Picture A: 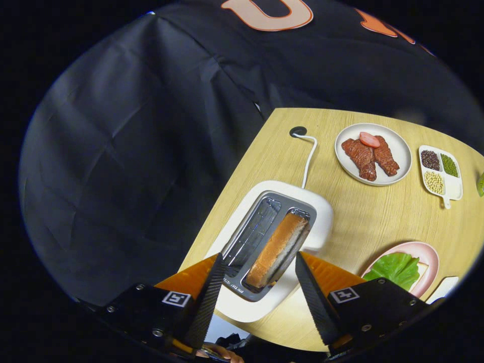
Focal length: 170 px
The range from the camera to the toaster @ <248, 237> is 7.9 inches.
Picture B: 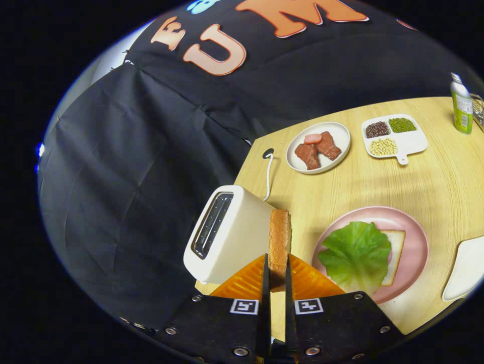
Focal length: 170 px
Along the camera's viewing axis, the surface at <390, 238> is 6.4 inches out.
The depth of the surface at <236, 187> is 12.4 inches.
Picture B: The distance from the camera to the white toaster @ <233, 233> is 10.5 inches.
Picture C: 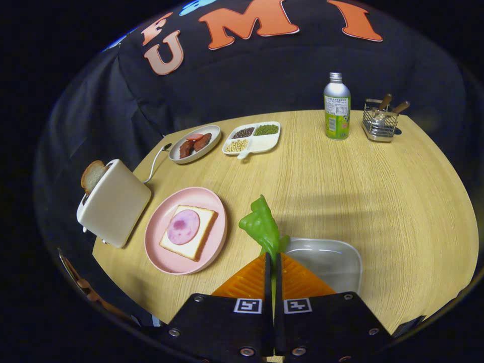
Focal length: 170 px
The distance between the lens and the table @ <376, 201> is 8.5 inches.
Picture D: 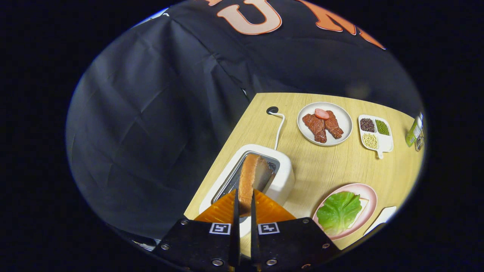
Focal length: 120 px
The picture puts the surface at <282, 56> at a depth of 20.2 inches.
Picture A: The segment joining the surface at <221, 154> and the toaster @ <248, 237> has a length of 32.9 inches.
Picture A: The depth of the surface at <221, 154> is 38.5 inches.
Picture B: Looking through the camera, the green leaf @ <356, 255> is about 7.7 inches away.
